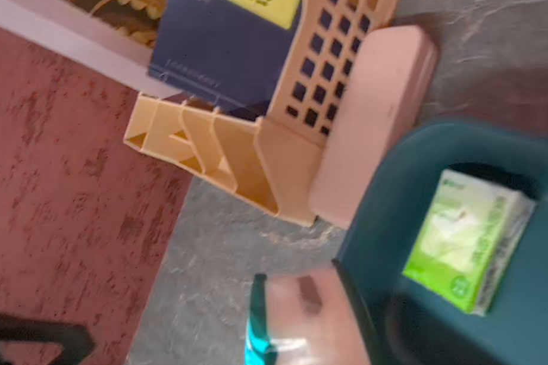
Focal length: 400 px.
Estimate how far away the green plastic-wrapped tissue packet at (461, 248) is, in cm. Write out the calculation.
Physical size ~ 7.0 cm
Opposite edges: (440, 295), (491, 183)
Apparent size = sqrt((491 - 440)**2 + (295 - 183)**2) = 123 px
Distance from the camera = focal length * physical size / apparent size = 400 * 7.0 / 123 = 22.8 cm
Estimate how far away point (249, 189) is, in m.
0.418
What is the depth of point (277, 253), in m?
0.415
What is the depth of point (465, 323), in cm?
25.8
